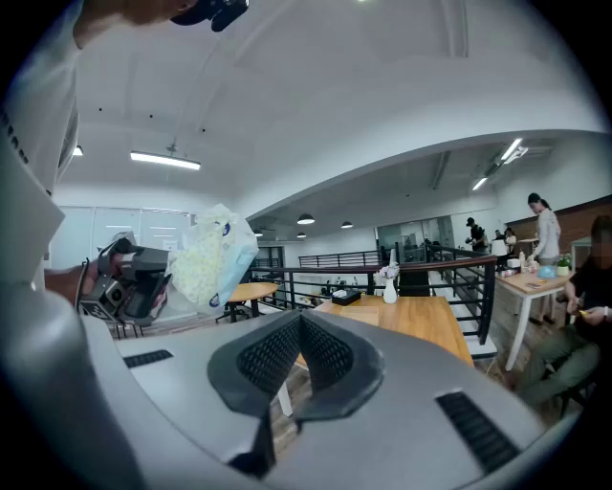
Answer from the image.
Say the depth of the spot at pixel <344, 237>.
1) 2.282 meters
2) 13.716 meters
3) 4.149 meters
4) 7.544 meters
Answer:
4
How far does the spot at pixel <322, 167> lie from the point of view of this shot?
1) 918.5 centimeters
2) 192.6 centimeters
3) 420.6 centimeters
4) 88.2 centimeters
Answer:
2
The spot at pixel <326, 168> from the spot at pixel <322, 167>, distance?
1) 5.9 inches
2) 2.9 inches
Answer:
2
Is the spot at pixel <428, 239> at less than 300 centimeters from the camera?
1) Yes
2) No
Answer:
2
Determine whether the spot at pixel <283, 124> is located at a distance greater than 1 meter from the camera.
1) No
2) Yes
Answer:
2
